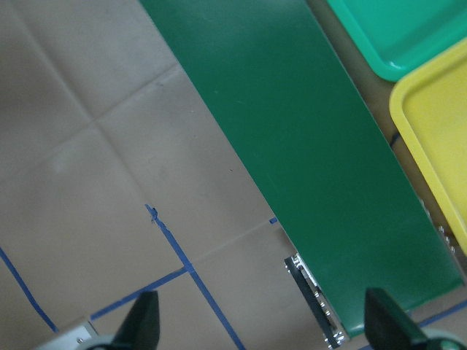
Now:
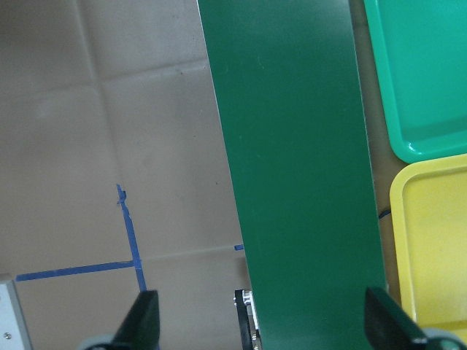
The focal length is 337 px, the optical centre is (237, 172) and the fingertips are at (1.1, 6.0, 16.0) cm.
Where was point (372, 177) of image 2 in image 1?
[368, 109]
